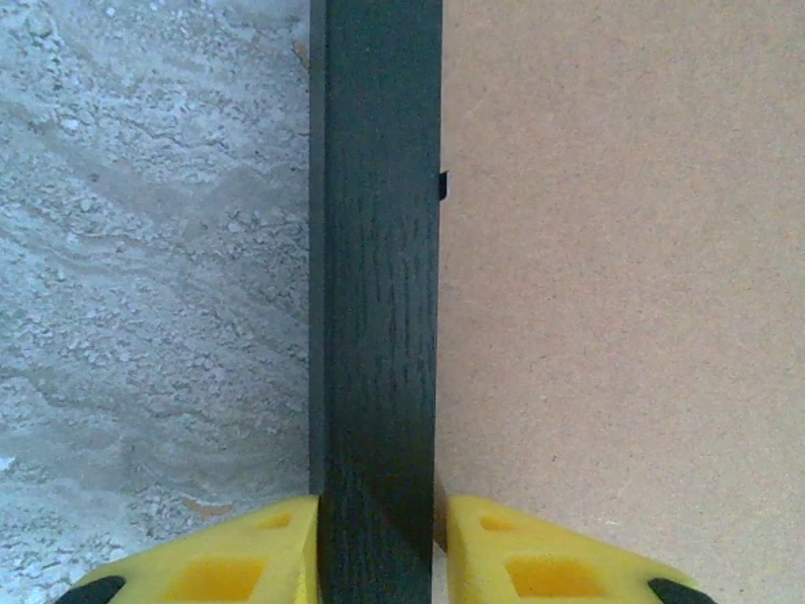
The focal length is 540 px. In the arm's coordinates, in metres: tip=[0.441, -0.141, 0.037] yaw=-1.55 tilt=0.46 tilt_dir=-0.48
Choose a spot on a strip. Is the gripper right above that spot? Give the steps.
Strip: pixel (375, 50)
Spot straight below the gripper: (384, 526)
Offset right in the image ≈ -0.002 m
Offset up in the image ≈ 0.080 m
Image right, in the arm's axes = (cos(yaw), sin(yaw)) = (cos(-1.55), sin(-1.55)) = (0.021, -1.000)
Image up, in the arm's axes = (-sin(yaw), cos(yaw)) = (1.000, 0.021)
Move = offset right · image right + offset up · image up = -0.002 · (0.021, -1.000) + 0.080 · (1.000, 0.021) = (0.080, 0.004) m
Goal = tip + move = (0.441, -0.141) + (0.080, 0.004) = (0.521, -0.137) m
Distance to move = √(0.080² + 0.004²) = 0.080 m
Lined up (within 0.02 m)? 0.080 ≥ 0.02, so no
